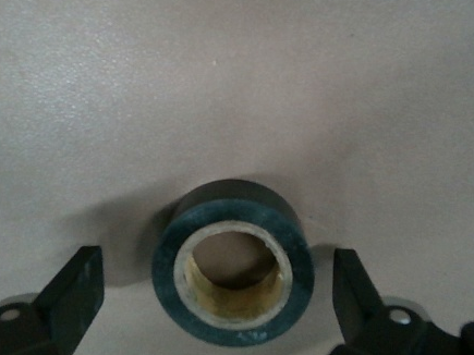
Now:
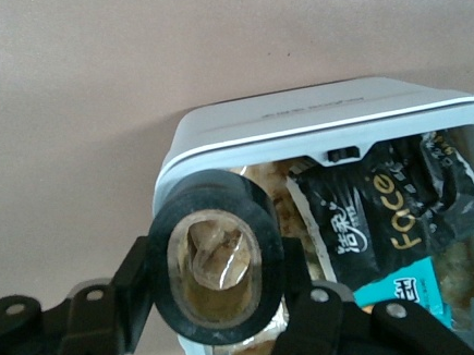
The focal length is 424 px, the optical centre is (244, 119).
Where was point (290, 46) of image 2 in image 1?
out of view
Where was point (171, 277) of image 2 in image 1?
moved
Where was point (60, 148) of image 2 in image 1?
out of view
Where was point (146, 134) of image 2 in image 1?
out of view
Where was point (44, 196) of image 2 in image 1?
out of view
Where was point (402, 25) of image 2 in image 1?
out of view
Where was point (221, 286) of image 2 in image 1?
moved
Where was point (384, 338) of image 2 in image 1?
on the gripper
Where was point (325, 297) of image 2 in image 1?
on the gripper
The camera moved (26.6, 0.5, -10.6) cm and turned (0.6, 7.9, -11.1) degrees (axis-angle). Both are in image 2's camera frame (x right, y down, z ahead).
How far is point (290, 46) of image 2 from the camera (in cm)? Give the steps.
Same point in image 1: out of view, so can't triangulate
Estimated depth: about 26.3 cm
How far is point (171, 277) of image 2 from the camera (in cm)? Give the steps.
Same point in image 1: it moved, so can't triangulate
Estimated depth: about 13.9 cm
